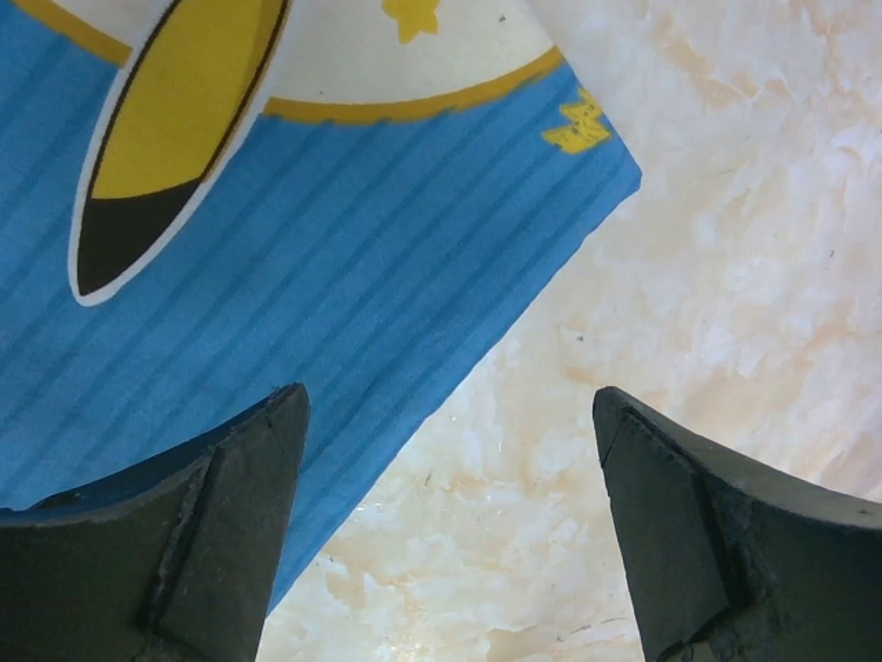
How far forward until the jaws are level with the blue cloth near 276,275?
1.6in

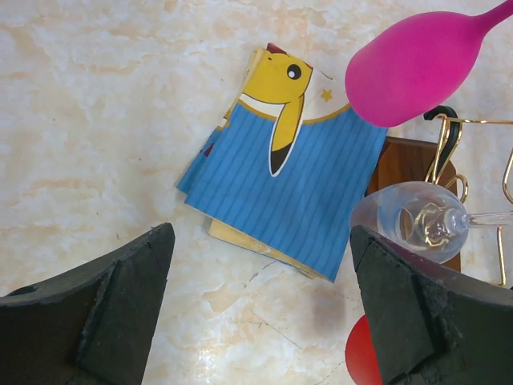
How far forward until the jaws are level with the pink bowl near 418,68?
5.5in

